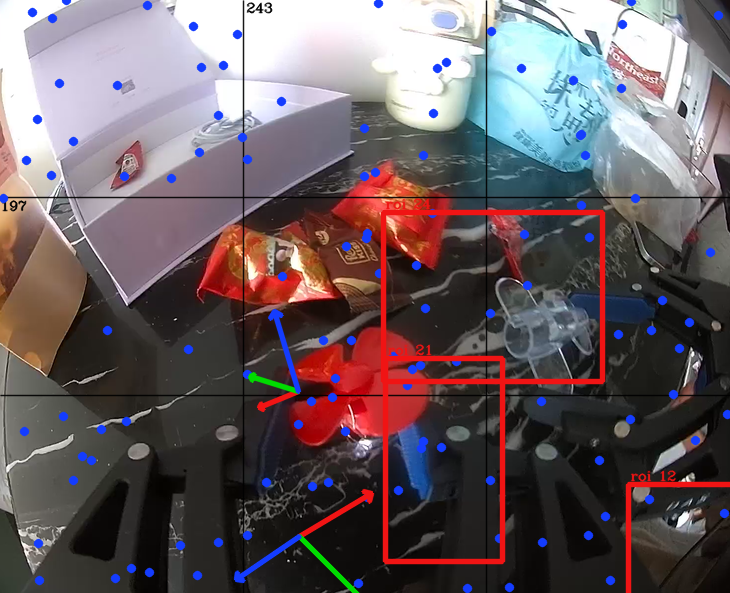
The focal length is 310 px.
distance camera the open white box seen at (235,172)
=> Roughly 16.7 centimeters.
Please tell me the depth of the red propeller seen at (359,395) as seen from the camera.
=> Roughly 9.9 centimeters.
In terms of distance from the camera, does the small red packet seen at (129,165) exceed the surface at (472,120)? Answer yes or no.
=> No.
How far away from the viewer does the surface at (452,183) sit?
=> Roughly 23.7 centimeters.
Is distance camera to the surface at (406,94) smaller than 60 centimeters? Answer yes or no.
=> Yes.
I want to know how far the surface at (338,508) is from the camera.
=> Roughly 9.6 centimeters.
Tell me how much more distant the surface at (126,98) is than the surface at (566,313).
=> Roughly 7.0 centimeters.
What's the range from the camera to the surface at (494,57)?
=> Roughly 24.0 centimeters.
